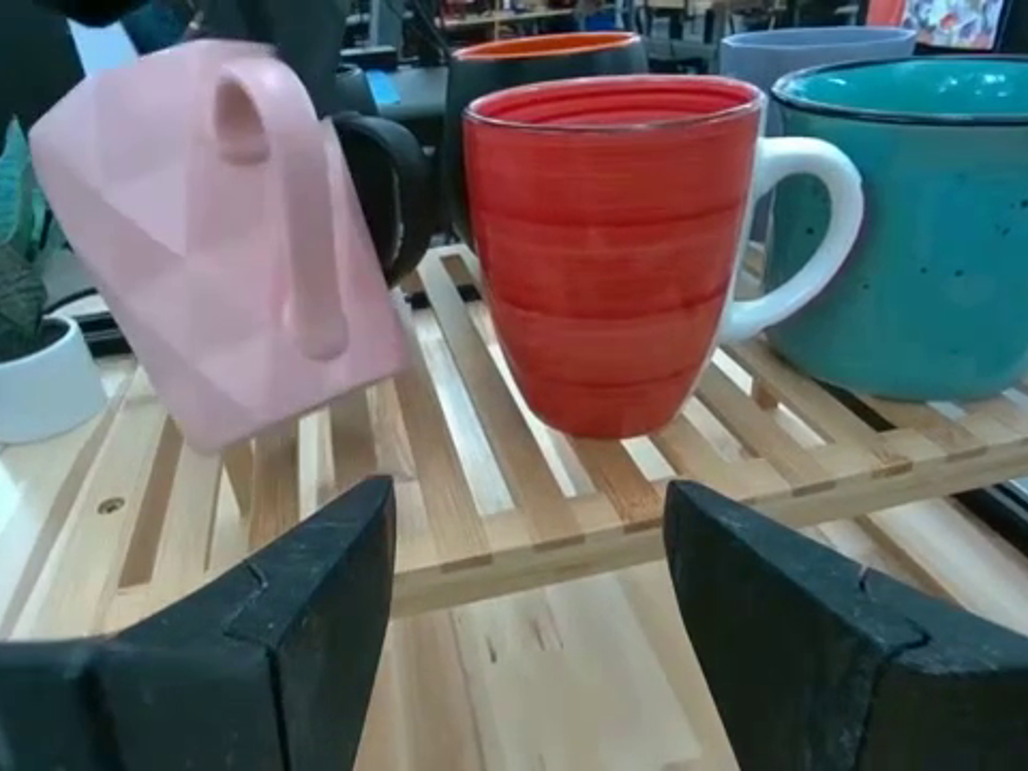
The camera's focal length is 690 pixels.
What's the camera's distance to the pink mug near <215, 236> (centimetres)?
Answer:
Its depth is about 17.9 centimeters.
How broad is the red mug near <611, 249> (centimetres)?
Answer:
Close to 11.9 centimeters.
Depth reading at the teal mug near <964, 204> (centimetres)?
Answer:
It's roughly 20.5 centimeters from the lens.
